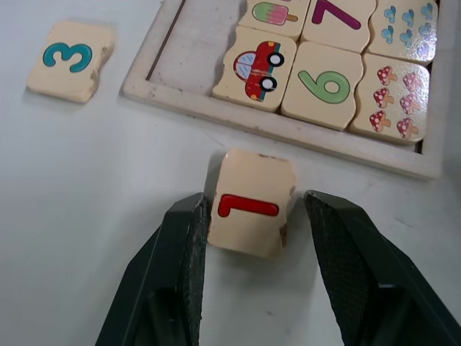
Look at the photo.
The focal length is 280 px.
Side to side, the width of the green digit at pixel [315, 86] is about 1.7 cm.
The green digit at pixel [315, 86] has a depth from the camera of 11.2 cm.
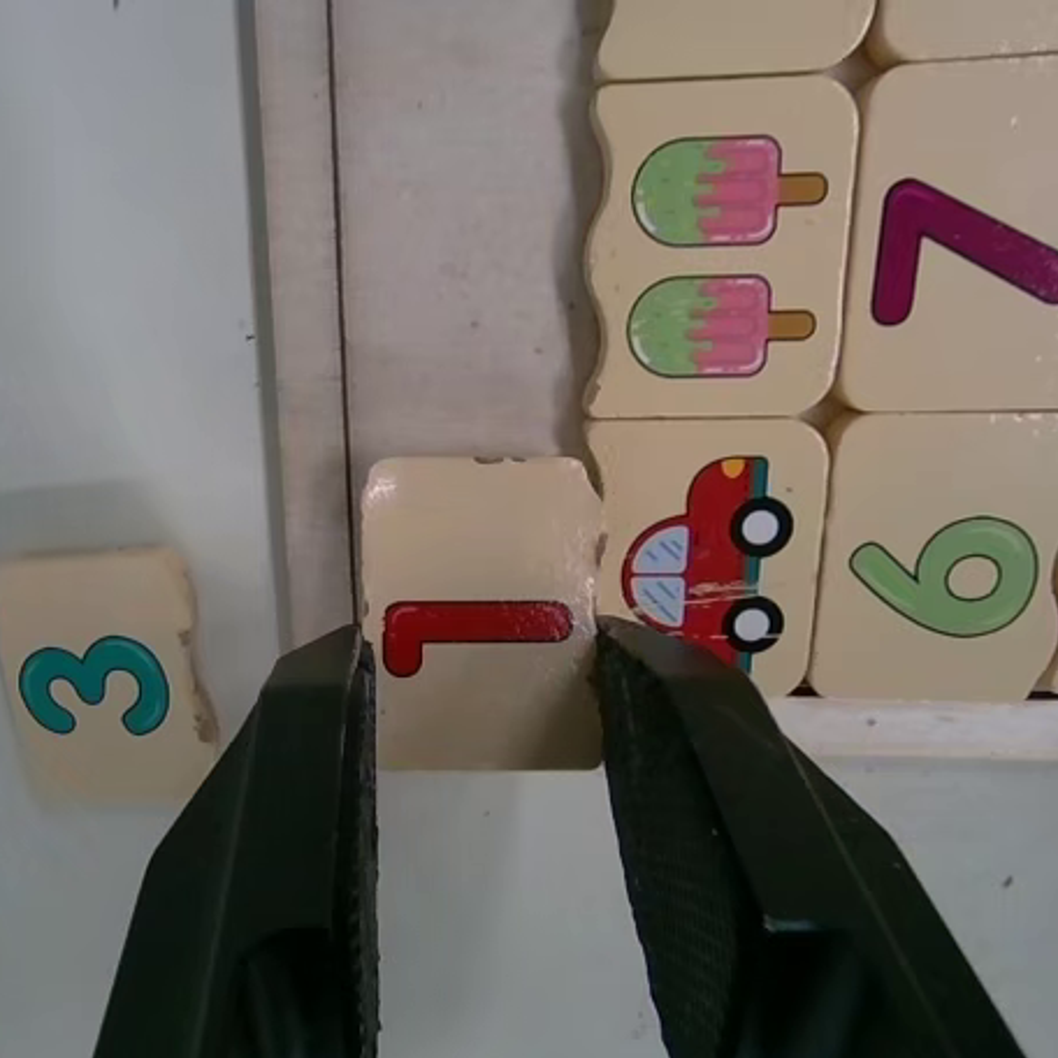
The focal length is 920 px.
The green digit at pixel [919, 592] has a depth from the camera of 10.7 cm.
